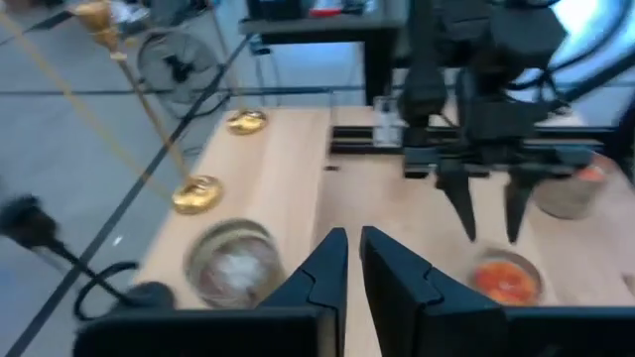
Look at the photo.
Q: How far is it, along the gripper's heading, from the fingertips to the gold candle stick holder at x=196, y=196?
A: 29.0 cm.
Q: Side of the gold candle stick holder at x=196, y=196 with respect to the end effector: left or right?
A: The gold candle stick holder at x=196, y=196? left.
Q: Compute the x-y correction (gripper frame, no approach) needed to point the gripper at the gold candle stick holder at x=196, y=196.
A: Move 17.2 cm left and 10.5 cm down.
